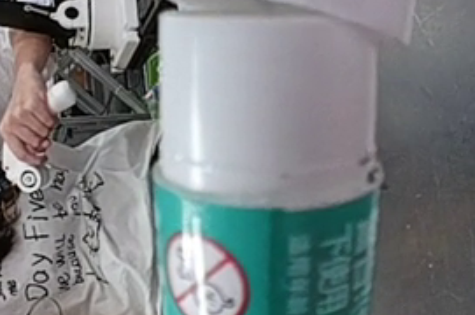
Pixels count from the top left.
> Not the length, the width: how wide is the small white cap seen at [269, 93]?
1.9 cm.
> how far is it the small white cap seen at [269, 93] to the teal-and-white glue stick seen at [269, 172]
0.7 cm.
